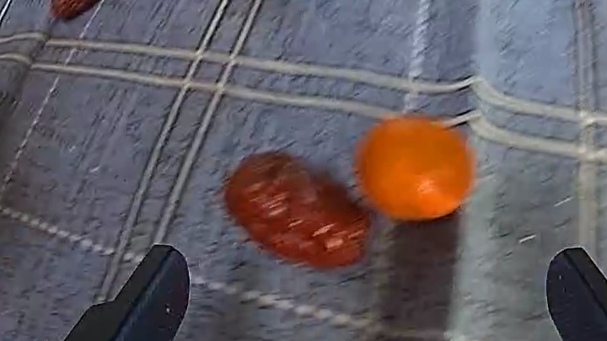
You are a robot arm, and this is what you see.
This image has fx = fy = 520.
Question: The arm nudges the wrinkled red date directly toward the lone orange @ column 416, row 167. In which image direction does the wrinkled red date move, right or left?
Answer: right

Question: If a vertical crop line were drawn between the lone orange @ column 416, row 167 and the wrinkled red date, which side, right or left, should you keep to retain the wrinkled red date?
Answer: left

